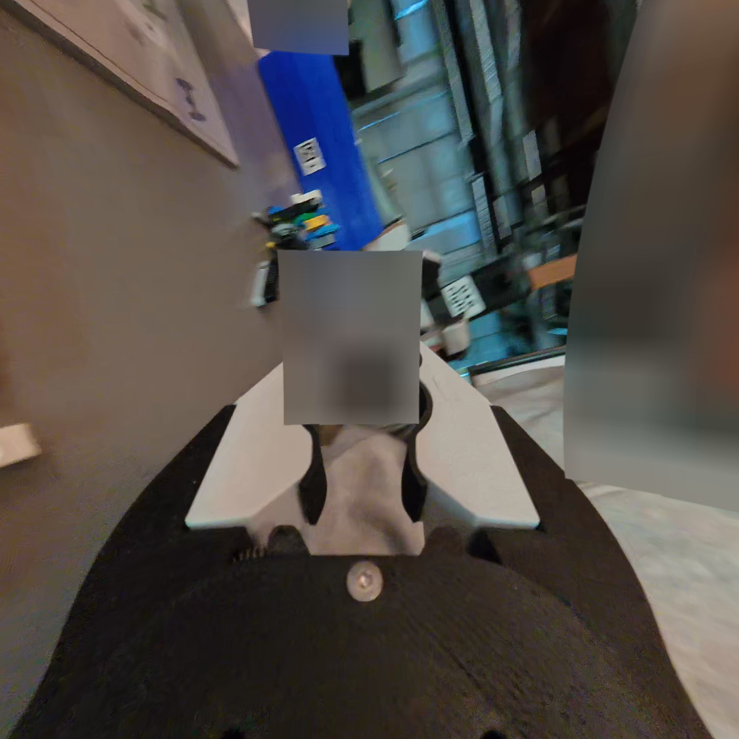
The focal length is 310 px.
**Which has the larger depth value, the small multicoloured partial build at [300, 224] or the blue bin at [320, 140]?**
Between the blue bin at [320, 140] and the small multicoloured partial build at [300, 224], the one that lies farther from the camera is the blue bin.

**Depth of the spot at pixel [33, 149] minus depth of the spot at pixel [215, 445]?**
The distance from the camera to the spot at pixel [33, 149] minus the distance to the spot at pixel [215, 445] comes out to 2.3 centimeters.

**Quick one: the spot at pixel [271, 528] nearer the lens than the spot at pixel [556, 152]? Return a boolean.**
True

